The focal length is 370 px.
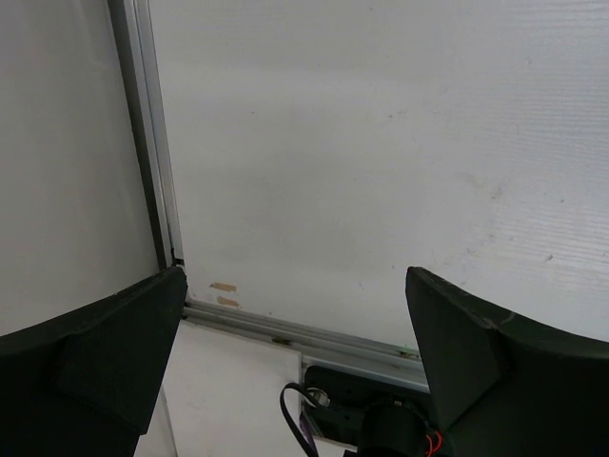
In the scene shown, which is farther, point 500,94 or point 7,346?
point 500,94

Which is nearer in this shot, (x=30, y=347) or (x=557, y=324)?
(x=30, y=347)

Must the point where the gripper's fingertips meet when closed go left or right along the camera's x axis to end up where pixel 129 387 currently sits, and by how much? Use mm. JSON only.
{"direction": "left", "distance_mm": 45}

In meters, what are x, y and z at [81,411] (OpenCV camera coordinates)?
(-0.051, 0.040, 0.083)

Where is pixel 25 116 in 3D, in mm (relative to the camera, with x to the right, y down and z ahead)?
(-235, -97, 306)

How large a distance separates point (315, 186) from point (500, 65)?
15.6 cm

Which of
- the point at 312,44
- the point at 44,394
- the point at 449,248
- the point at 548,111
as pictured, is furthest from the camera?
the point at 449,248

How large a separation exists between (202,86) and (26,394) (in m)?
0.288

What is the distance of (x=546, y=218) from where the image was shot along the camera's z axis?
0.265 meters

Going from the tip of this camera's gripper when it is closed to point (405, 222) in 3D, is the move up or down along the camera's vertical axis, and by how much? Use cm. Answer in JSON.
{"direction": "up", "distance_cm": 2.6}

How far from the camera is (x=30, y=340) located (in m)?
0.078

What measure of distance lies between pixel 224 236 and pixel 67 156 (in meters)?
0.165

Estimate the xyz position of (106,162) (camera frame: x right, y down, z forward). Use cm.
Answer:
(-21.4, -7.6, 39.2)

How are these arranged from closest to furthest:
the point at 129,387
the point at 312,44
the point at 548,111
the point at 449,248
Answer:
1. the point at 129,387
2. the point at 548,111
3. the point at 312,44
4. the point at 449,248

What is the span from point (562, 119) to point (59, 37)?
0.404 m

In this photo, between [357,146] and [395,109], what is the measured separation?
1.53 inches

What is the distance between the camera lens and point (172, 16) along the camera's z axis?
0.293 meters

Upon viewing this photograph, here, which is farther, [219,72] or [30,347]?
[219,72]

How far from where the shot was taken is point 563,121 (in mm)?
239

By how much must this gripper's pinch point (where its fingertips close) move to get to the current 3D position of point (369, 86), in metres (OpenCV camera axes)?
(0.051, -0.123, 0.119)

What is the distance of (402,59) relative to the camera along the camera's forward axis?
25.5 centimetres

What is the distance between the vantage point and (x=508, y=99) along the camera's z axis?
24.4 cm

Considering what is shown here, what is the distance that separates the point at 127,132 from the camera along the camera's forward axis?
0.410 m

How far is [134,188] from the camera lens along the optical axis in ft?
1.419

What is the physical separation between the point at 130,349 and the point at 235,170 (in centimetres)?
24.3

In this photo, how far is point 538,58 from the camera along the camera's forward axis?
9.09 inches

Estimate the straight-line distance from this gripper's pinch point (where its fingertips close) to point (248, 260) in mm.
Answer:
225
